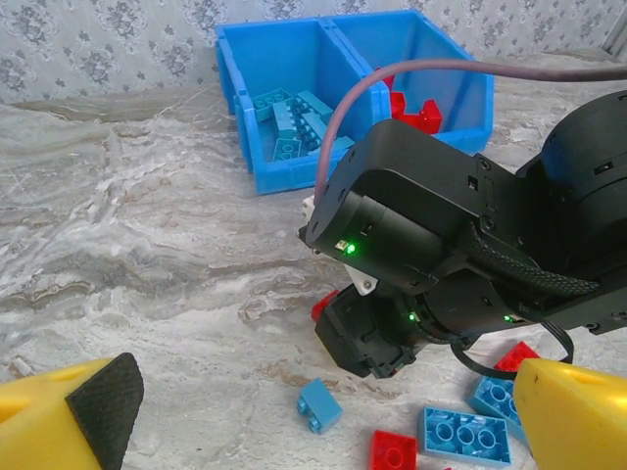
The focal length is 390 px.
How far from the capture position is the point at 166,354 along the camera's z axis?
339 mm

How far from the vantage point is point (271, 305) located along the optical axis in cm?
37.5

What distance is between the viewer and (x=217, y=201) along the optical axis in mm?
460

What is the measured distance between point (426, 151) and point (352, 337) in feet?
0.451

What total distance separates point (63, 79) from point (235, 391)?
0.545 m

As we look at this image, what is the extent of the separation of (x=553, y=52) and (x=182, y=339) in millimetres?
867

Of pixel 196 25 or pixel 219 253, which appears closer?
pixel 219 253

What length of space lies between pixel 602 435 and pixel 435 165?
11.6 cm

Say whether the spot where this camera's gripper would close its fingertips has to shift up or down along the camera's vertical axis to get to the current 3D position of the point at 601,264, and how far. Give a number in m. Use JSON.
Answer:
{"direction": "up", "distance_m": 0.024}

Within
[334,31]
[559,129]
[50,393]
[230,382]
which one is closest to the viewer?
[50,393]

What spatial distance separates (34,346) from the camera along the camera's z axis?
338mm

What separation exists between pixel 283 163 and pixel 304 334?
0.609ft

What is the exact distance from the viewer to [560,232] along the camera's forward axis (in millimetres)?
152

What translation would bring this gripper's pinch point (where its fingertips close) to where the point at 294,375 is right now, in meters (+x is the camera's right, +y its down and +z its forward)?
(-0.022, 0.087, 0.242)

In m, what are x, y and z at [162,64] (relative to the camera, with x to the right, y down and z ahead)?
(-0.244, -0.269, 0.597)

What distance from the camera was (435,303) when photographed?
8.15 inches

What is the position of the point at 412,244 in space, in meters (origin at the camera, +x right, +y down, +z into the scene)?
(0.041, 0.004, 0.169)

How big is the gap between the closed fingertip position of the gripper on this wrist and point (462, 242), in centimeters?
9.5

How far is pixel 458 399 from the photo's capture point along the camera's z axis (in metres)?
0.328

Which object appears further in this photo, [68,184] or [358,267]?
[68,184]

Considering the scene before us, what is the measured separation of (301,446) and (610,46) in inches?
39.22

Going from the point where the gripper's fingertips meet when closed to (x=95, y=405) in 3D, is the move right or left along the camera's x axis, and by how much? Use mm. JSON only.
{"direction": "left", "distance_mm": 47}

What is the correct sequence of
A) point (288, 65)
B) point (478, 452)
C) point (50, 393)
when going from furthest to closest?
point (288, 65) → point (478, 452) → point (50, 393)

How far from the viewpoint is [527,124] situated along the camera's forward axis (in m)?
0.596

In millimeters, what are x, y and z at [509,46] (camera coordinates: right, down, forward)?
(380, -375, 753)

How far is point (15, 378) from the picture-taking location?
32.0 cm

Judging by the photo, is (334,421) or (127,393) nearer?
(127,393)
